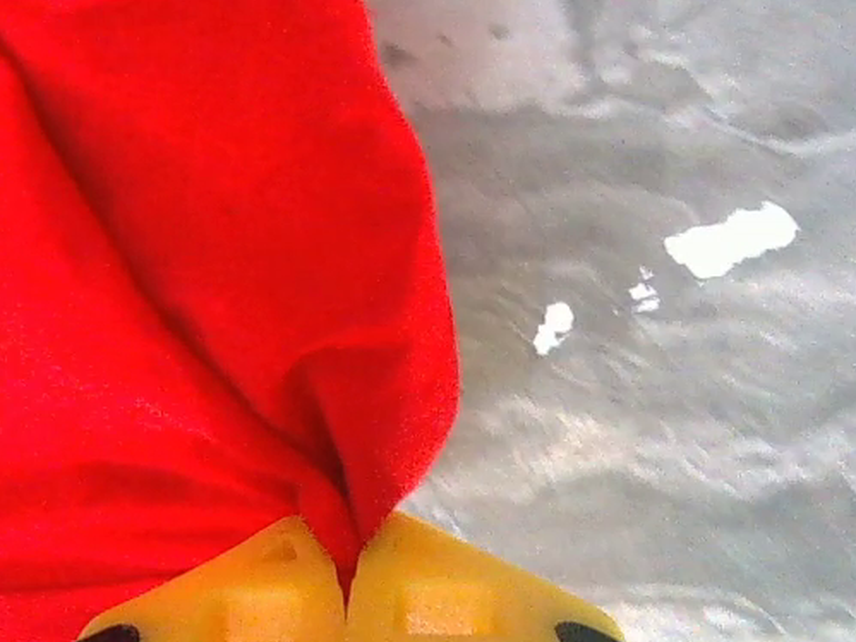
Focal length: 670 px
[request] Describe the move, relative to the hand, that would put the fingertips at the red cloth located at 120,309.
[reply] 3.4 centimetres left / 2.7 centimetres up / 2.2 centimetres forward
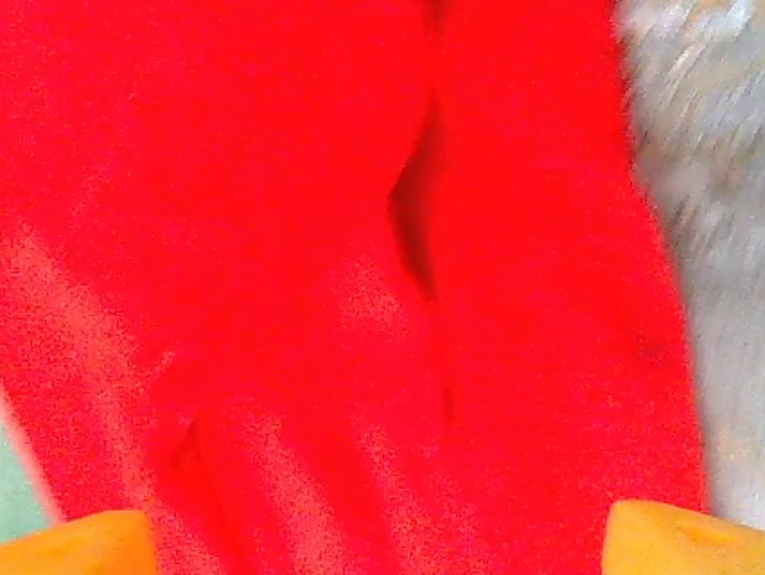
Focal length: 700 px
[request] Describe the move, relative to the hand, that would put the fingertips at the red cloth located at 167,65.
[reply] 5.0 centimetres left / 4.5 centimetres up / 10.4 centimetres forward
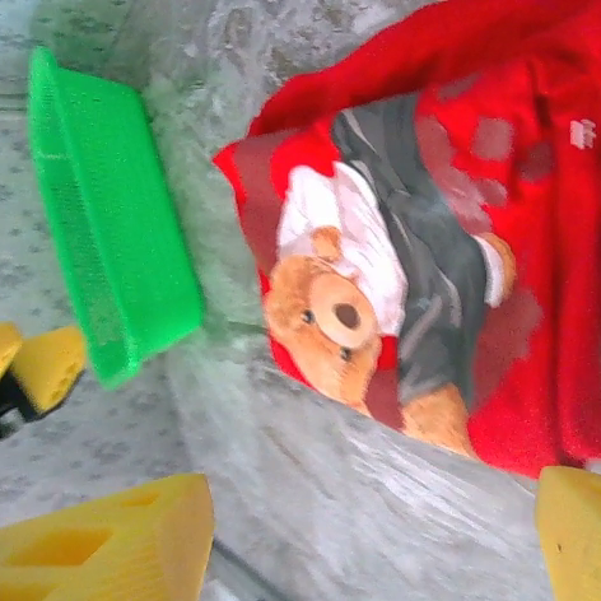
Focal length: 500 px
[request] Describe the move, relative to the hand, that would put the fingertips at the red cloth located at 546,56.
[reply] 6.5 centimetres right / 7.8 centimetres up / 13.3 centimetres forward
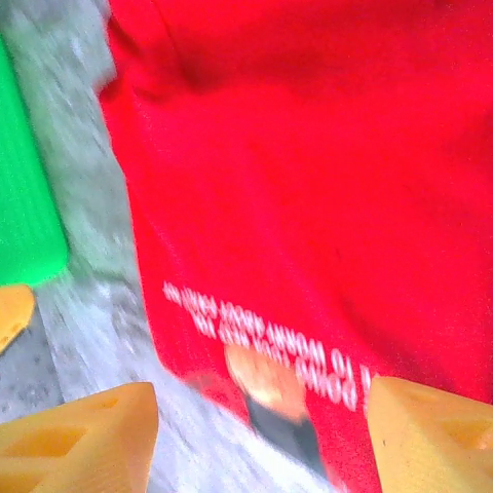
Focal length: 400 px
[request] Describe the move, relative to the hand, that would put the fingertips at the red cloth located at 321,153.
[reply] 2.6 centimetres right / 3.6 centimetres up / 9.8 centimetres forward
